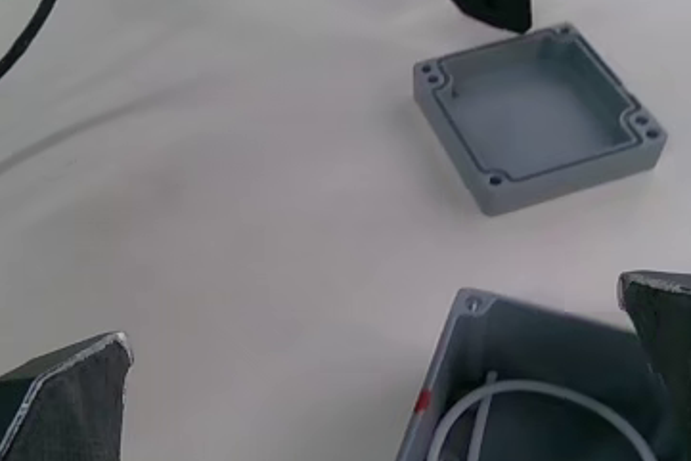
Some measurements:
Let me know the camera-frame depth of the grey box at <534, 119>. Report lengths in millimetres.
Around 299 millimetres.
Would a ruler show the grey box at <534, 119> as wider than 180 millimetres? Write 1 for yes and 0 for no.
0
